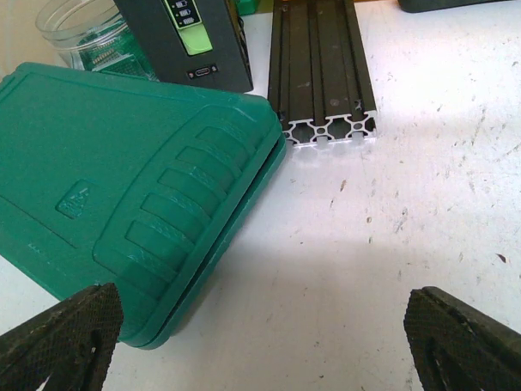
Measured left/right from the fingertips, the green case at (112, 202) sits 7 centimetres left.
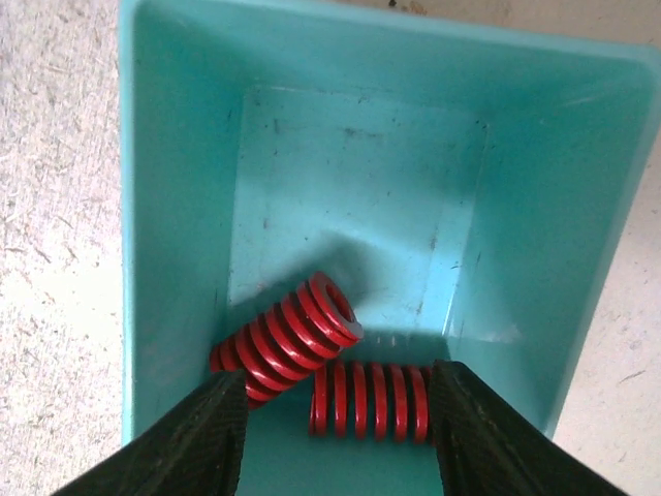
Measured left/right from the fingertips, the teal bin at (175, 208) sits 4 centimetres left.
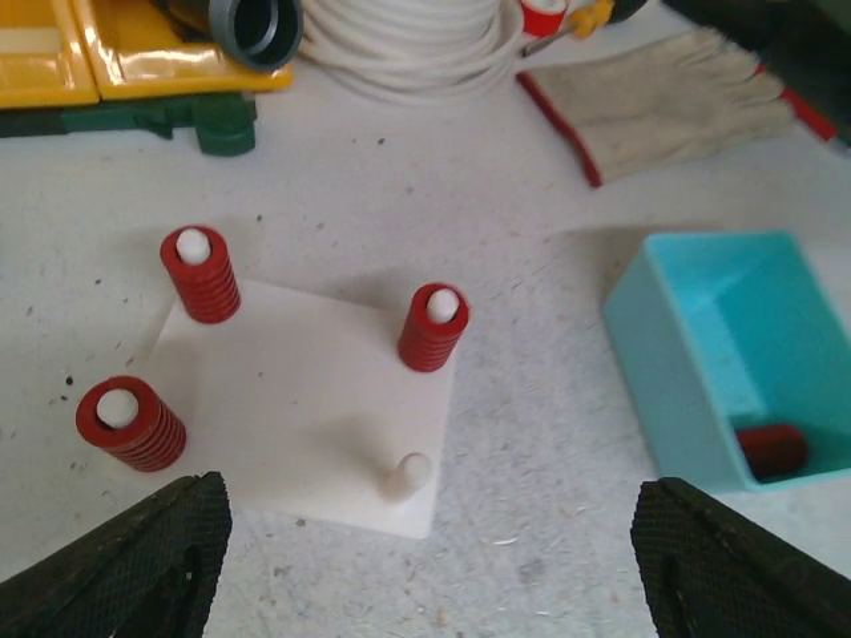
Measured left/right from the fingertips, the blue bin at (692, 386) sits 13 centimetres right.
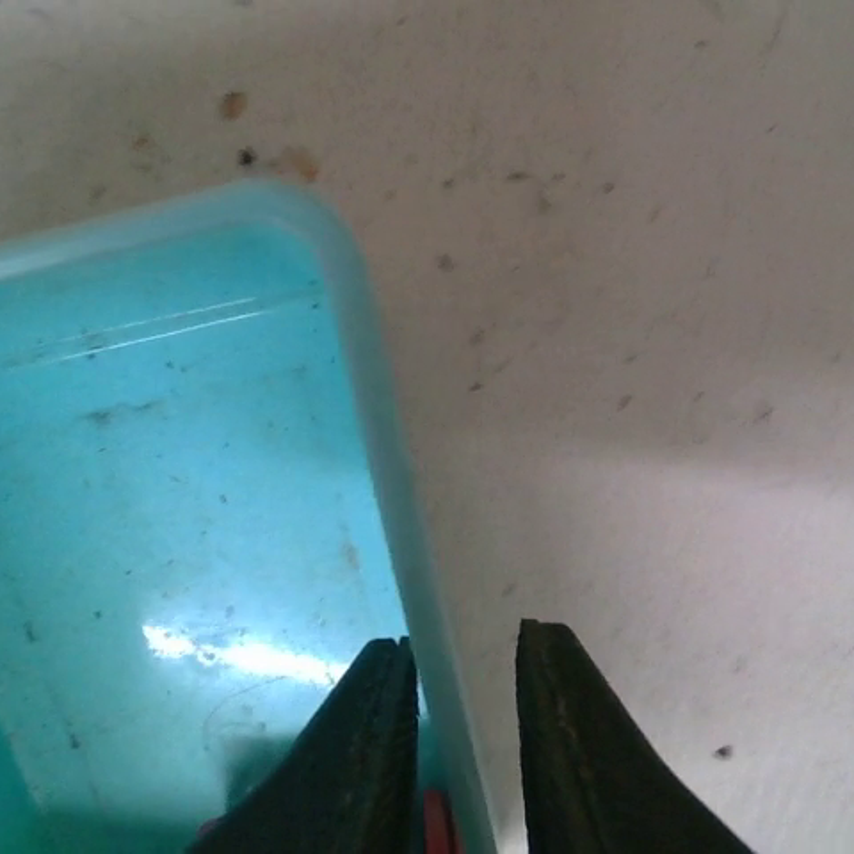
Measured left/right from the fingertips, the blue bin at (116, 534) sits 6 centimetres left.
